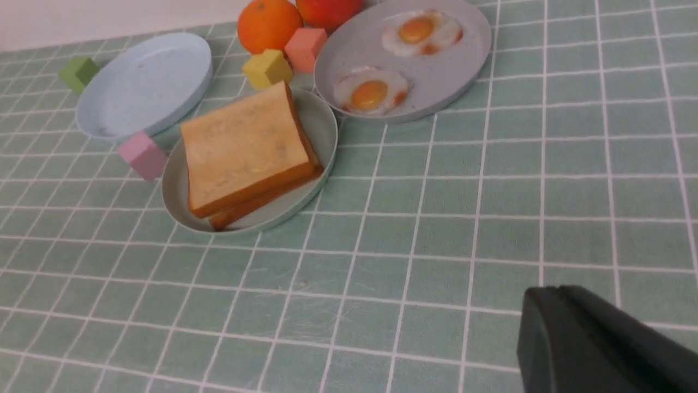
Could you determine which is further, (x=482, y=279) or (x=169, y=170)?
(x=169, y=170)

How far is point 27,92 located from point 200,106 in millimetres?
386

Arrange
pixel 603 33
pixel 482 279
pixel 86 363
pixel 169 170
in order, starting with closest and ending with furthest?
pixel 482 279 → pixel 86 363 → pixel 603 33 → pixel 169 170

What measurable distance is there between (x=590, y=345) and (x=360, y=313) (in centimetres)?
30.8

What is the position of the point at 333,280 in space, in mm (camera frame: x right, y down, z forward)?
(-22, 62, 413)

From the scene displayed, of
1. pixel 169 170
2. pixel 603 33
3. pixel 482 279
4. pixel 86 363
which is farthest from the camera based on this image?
pixel 169 170

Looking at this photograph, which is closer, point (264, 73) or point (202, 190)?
point (202, 190)

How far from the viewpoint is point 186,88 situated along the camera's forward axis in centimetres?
64.6

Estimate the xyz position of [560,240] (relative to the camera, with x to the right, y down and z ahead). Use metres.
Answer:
(0.150, 0.027, 0.371)

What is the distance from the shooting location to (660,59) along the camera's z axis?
441 mm

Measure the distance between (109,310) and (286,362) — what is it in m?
0.201

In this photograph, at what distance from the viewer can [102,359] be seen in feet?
1.436

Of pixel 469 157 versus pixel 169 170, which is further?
pixel 169 170

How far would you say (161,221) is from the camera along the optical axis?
0.520 m

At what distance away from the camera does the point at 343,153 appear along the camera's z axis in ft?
1.628

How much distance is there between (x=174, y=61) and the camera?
692mm

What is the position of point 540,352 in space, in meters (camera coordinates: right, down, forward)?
(0.032, 0.026, 0.088)

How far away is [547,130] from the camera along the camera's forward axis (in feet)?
1.426

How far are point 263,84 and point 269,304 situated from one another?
0.899 ft

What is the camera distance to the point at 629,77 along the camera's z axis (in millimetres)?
440

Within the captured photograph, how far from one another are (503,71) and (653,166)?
0.569 ft

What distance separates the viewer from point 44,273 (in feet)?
1.732

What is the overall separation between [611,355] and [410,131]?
41.2cm
